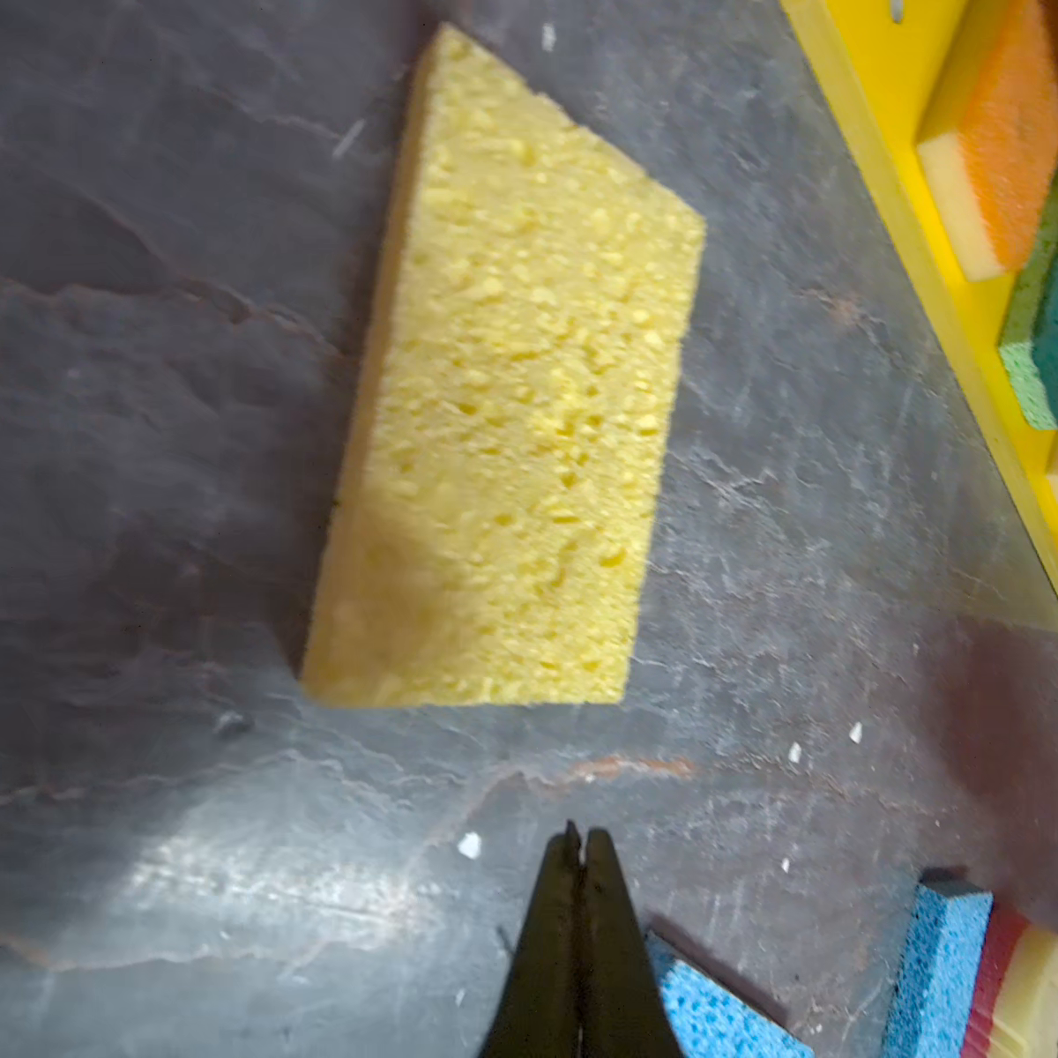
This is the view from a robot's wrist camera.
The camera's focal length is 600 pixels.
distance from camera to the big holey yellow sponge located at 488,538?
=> Roughly 12.4 centimetres.
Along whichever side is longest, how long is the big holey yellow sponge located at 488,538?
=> Roughly 11.8 centimetres.
